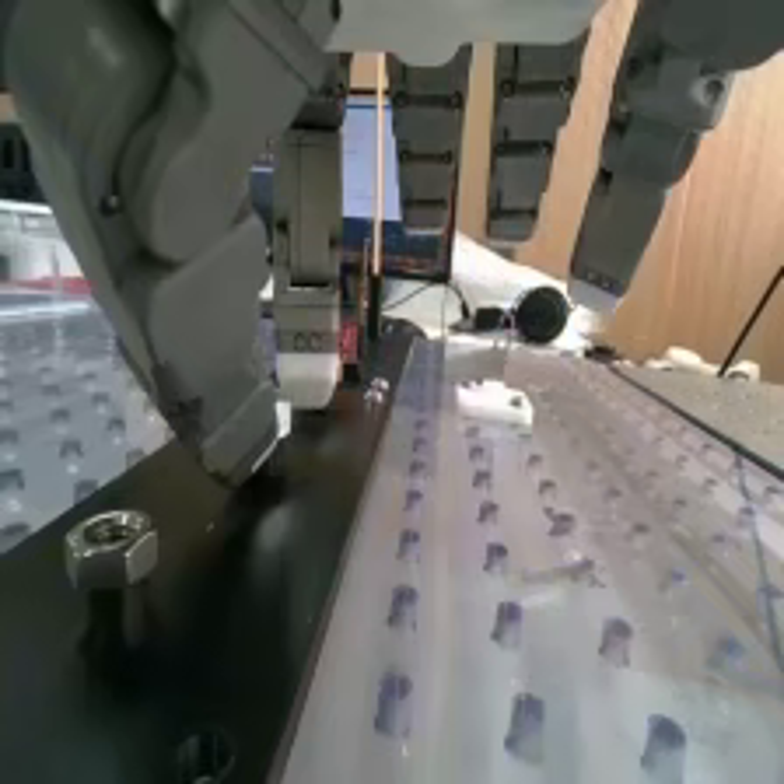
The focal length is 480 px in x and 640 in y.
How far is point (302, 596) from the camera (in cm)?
9.5
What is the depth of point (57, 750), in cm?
6.4
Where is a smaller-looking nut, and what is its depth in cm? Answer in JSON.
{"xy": [106, 551], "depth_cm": 7.6}
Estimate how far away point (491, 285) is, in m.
1.115
